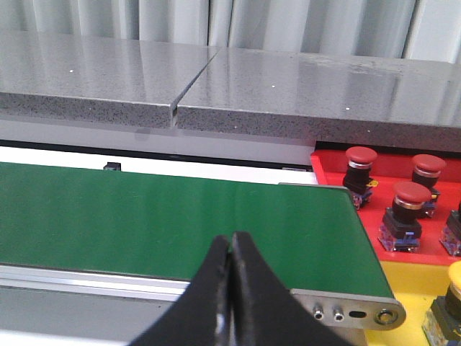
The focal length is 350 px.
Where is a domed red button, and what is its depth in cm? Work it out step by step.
Location: (408, 191)
Edge pixels: (395, 192), (430, 192)
Span in pixels = 430 - 395 = 35 px
Actual span ≈ 3.4 cm
Distance from the camera = focal length * actual span / span in pixels = 350 * 3.4 / 35 = 34.0 cm
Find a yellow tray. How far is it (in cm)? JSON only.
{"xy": [416, 284], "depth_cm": 34.3}
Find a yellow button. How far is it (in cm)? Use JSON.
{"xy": [455, 268], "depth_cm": 26.9}
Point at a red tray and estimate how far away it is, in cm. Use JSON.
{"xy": [391, 169], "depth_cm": 55.1}
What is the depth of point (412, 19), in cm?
107.3
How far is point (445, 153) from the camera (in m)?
0.534
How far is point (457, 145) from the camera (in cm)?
51.9
